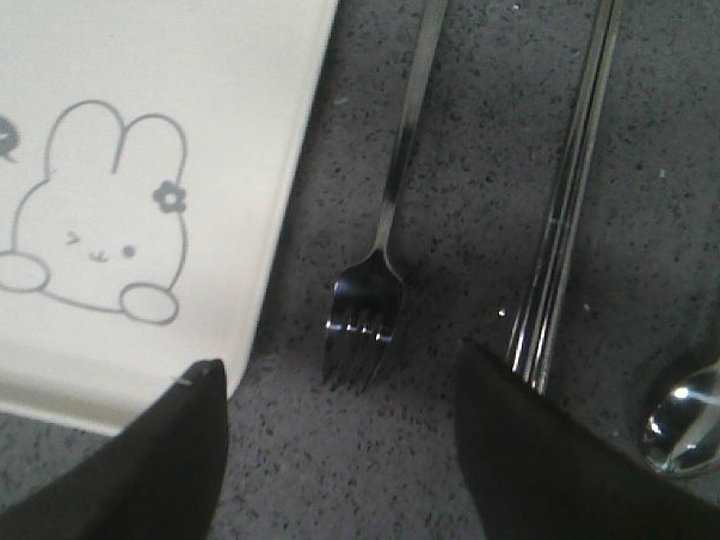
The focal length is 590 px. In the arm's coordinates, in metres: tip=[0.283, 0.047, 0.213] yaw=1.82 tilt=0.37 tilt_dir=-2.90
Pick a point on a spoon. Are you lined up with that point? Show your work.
Spoon: pixel (684, 418)
Where the gripper would land: (345, 330)
Error right in the picture ≈ 0.125 m
Error up in the picture ≈ -0.036 m
Picture right, in the arm's axes = (cos(yaw), sin(yaw)) = (cos(1.82), sin(1.82)) = (-0.247, 0.969)
Picture up, in the arm's axes = (-sin(yaw), cos(yaw)) = (-0.969, -0.247)
Move = error right × picture right + error up × picture up = 0.125 × (-0.247, 0.969) + (-0.036) × (-0.969, -0.247) = (0.004, 0.130) m
Goal = tip + move = (0.283, 0.047) + (0.004, 0.130) = (0.287, 0.177) m
Length of the move = √(0.004² + 0.130²) = 0.130 m
Lined up (within 0.02 m)? 0.130 ≥ 0.02, so no
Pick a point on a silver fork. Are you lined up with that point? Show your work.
Silver fork: pixel (391, 204)
Where the gripper would land: (345, 330)
Error right in the picture ≈ 0.018 m
Error up in the picture ≈ 0.046 m
Picture right, in the arm's axes = (cos(yaw), sin(yaw)) = (cos(1.82), sin(1.82)) = (-0.247, 0.969)
Picture up, in the arm's axes = (-sin(yaw), cos(yaw)) = (-0.969, -0.247)
Move = error right × picture right + error up × picture up = 0.018 × (-0.247, 0.969) + 0.046 × (-0.969, -0.247) = (-0.049, 0.006) m
Goal = tip + move = (0.283, 0.047) + (-0.049, 0.006) = (0.234, 0.053) m
Length of the move = √((-0.049)² + 0.006²) = 0.049 m
Lined up (within 0.02 m)? 0.049 ≥ 0.02, so no
